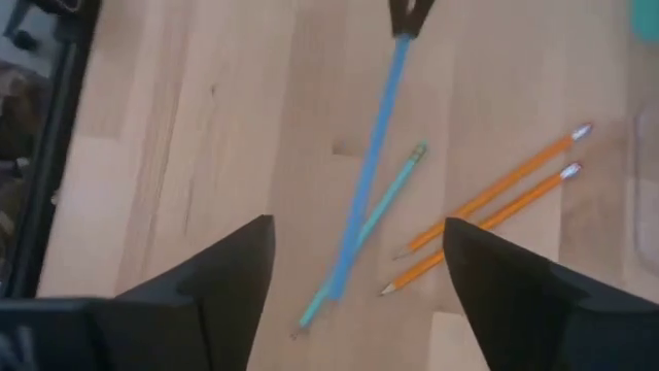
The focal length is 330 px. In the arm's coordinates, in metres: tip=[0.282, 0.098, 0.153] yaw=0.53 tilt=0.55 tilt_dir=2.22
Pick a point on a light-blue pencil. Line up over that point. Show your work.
Light-blue pencil: at (404, 175)
Spot straight below the gripper: (355, 246)
Offset right in the image ≈ 0.040 m
Offset up in the image ≈ 0.056 m
Image right, in the arm's axes = (cos(yaw), sin(yaw)) = (cos(0.53), sin(0.53)) = (0.863, 0.506)
Image up, in the arm's axes = (-sin(yaw), cos(yaw)) = (-0.506, 0.863)
Move = offset right · image right + offset up · image up = 0.040 · (0.863, 0.506) + 0.056 · (-0.506, 0.863) = (0.006, 0.069) m
Target = tip + move = (0.282, 0.098) + (0.006, 0.069) = (0.288, 0.167) m
Length of the move = √(0.006² + 0.069²) = 0.069 m
Lined up before the move (within 0.02 m)? 0.069 ≥ 0.02, so no
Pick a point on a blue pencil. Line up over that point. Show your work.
Blue pencil: at (360, 201)
Spot straight below the gripper: (355, 246)
Offset right in the image ≈ 0.005 m
Offset up in the image ≈ 0.036 m
Image right, in the arm's axes = (cos(yaw), sin(yaw)) = (cos(0.53), sin(0.53)) = (0.863, 0.506)
Image up, in the arm's axes = (-sin(yaw), cos(yaw)) = (-0.506, 0.863)
Move = offset right · image right + offset up · image up = 0.005 · (0.863, 0.506) + 0.036 · (-0.506, 0.863) = (-0.014, 0.034) m
Target = tip + move = (0.282, 0.098) + (-0.014, 0.034) = (0.268, 0.132) m
Length of the move = √((-0.014)² + 0.034²) = 0.037 m
Lined up before the move (within 0.02 m)? 0.037 ≥ 0.02, so no
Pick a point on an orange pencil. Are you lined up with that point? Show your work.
Orange pencil: at (548, 184)
Spot straight below the gripper: (355, 246)
Offset right in the image ≈ 0.152 m
Offset up in the image ≈ 0.048 m
Image right, in the arm's axes = (cos(yaw), sin(yaw)) = (cos(0.53), sin(0.53)) = (0.863, 0.506)
Image up, in the arm's axes = (-sin(yaw), cos(yaw)) = (-0.506, 0.863)
Move = offset right · image right + offset up · image up = 0.152 · (0.863, 0.506) + 0.048 · (-0.506, 0.863) = (0.107, 0.118) m
Target = tip + move = (0.282, 0.098) + (0.107, 0.118) = (0.389, 0.216) m
Length of the move = √(0.107² + 0.118²) = 0.159 m
Lined up (within 0.02 m)? 0.159 ≥ 0.02, so no
